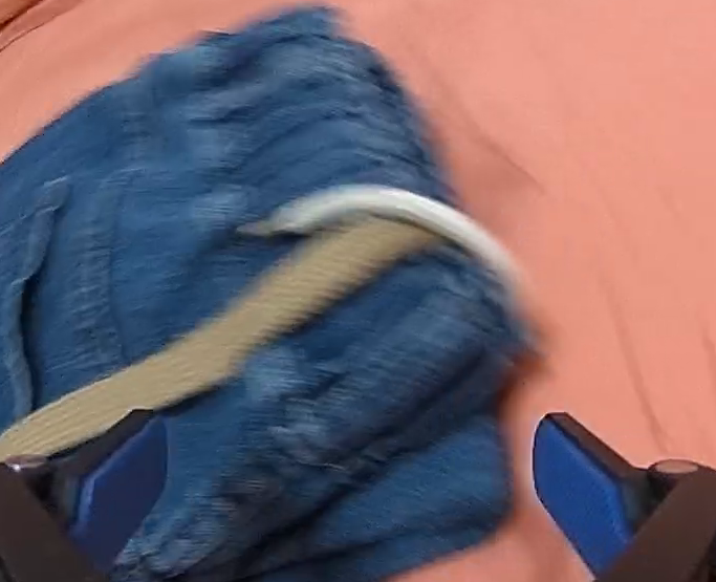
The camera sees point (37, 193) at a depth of 307 mm.
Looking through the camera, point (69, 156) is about 307 mm away.
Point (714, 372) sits 188 mm from the camera.
